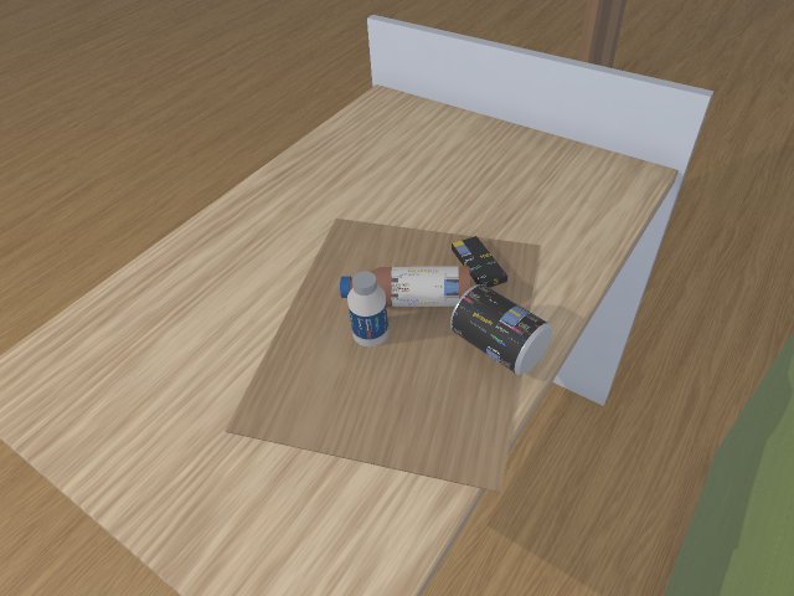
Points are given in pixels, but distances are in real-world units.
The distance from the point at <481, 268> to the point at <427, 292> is 111 mm.
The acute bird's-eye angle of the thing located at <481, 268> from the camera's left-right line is 68°.
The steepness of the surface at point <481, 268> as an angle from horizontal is 0°.
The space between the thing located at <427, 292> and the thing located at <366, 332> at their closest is 10 mm.
